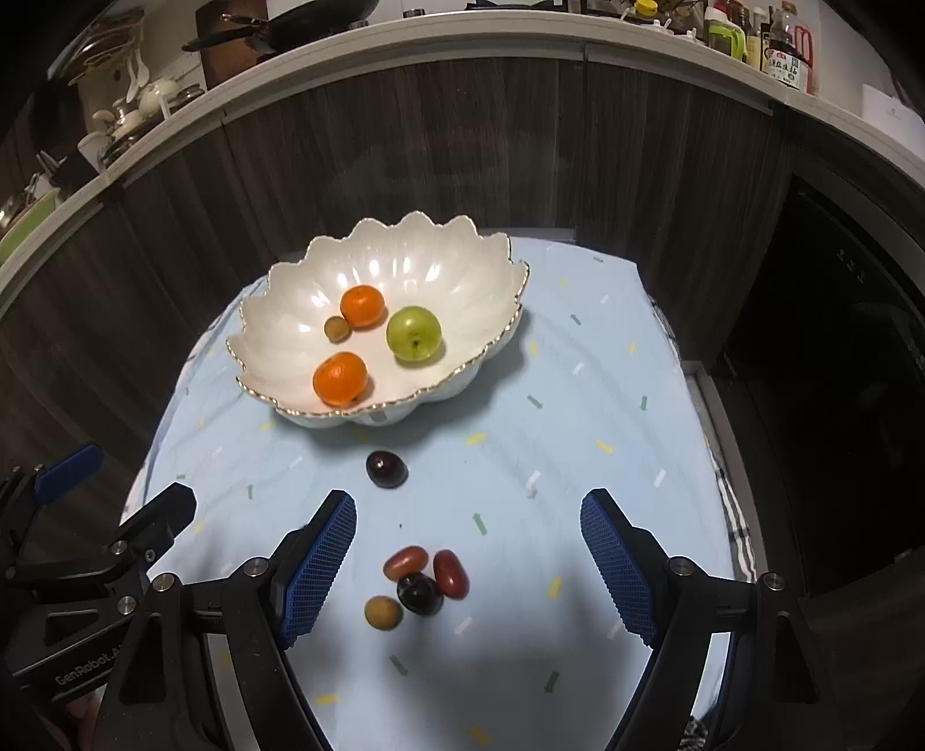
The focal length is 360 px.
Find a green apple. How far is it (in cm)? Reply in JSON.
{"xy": [412, 332], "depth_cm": 28.9}
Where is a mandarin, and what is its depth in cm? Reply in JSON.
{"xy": [341, 376], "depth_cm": 27.1}
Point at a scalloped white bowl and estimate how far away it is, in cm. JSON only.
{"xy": [463, 275], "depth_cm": 36.4}
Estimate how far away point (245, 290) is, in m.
0.44
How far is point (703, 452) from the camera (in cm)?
23.3
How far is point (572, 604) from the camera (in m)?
0.19
